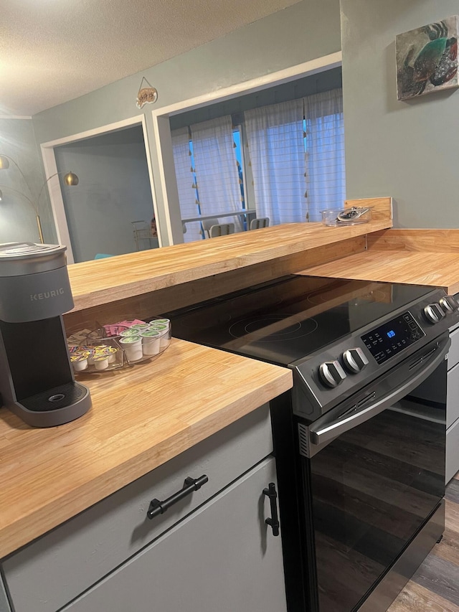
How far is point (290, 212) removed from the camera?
5898 mm

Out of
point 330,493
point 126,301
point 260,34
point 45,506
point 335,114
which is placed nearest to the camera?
point 45,506

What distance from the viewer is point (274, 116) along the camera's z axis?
575cm

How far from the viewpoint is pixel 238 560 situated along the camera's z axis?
3.20ft

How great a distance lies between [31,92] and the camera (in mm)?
4473

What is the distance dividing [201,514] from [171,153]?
3.81 metres

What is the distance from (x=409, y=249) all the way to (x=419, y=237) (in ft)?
0.25

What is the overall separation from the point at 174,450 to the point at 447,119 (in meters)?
1.91

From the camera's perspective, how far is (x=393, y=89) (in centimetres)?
211

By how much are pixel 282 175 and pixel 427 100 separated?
3.90 m

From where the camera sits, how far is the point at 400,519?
1.39 meters

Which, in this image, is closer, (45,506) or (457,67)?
(45,506)

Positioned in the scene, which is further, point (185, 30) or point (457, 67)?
point (185, 30)

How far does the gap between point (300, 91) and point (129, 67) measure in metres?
2.37

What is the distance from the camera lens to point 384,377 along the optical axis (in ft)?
3.89

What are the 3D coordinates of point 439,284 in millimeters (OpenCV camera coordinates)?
(731, -75, 1582)

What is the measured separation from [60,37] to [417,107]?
2445 mm

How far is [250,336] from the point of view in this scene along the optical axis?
1.27 m

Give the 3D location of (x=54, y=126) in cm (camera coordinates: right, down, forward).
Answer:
(-200, -205, 521)

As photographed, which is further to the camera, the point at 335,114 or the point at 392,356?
the point at 335,114

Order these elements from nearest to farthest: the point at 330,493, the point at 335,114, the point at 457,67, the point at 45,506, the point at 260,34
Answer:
the point at 45,506
the point at 330,493
the point at 457,67
the point at 260,34
the point at 335,114

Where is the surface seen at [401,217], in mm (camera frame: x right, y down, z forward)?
(850, -438, 2246)

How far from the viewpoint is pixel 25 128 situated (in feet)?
18.1
